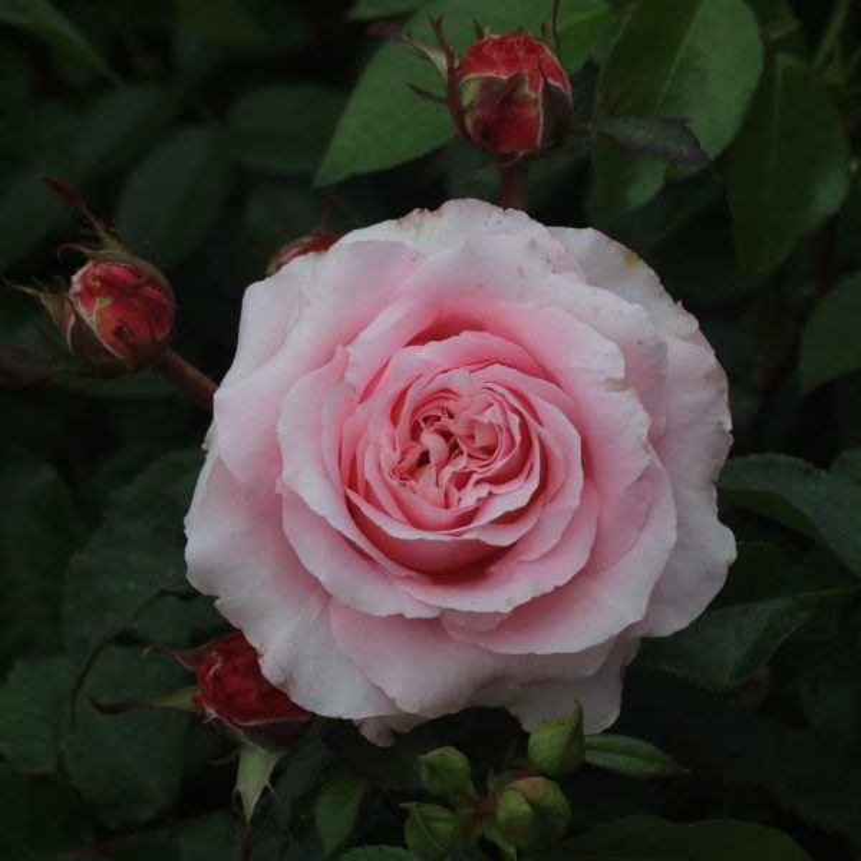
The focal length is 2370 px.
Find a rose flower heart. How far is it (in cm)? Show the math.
Position in the image: (462, 472)
Opposite edges: (217, 601), (703, 339)
Span in the image = sqrt((703 - 217)**2 + (601 - 339)**2) = 552 px
Real span ~ 9.0 cm
Distance from the camera = focal length * real span / span in the image = 2370 * 9.0 / 552 = 38.6 cm
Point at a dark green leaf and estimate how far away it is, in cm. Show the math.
Position in the image: (785, 167)
Opposite edges: (756, 281), (805, 66)
Span in the image = sqrt((805 - 756)**2 + (281 - 66)**2) = 221 px
Real span ~ 4.6 cm
Distance from the camera = focal length * real span / span in the image = 2370 * 4.6 / 221 = 49.3 cm
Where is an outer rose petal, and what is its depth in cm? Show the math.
Position in the image: (273, 599)
Opposite edges: (198, 484), (350, 716)
Span in the image = sqrt((350 - 198)**2 + (716 - 484)**2) = 277 px
Real span ~ 4.5 cm
Distance from the camera = focal length * real span / span in the image = 2370 * 4.5 / 277 = 38.5 cm
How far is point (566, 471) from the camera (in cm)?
38.4
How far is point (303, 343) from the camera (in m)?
0.39
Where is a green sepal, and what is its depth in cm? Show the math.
Position in the image: (254, 775)
Opposite edges: (246, 822), (261, 748)
Span in the image = sqrt((261 - 246)**2 + (822 - 748)**2) = 76 px
Real span ~ 1.3 cm
Distance from the camera = focal length * real span / span in the image = 2370 * 1.3 / 76 = 40.5 cm
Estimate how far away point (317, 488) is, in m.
0.38
